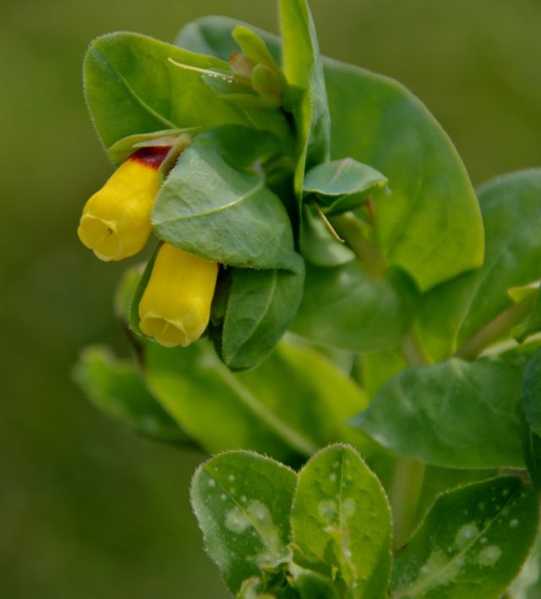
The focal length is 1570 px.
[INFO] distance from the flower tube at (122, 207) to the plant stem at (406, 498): 9 centimetres
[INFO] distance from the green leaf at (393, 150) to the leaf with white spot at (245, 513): 8 centimetres
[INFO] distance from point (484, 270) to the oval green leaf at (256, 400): 6 centimetres
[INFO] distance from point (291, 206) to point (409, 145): 3 centimetres
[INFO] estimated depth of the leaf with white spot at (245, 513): 24 centimetres
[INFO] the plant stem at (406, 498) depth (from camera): 29 centimetres
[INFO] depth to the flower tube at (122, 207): 25 centimetres
